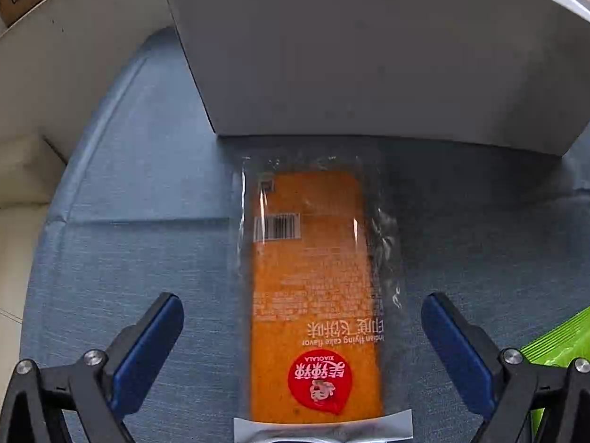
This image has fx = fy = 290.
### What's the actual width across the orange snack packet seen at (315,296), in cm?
5.9cm

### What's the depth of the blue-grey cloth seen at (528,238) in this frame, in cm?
14.0cm

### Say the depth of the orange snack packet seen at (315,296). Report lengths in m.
0.127m

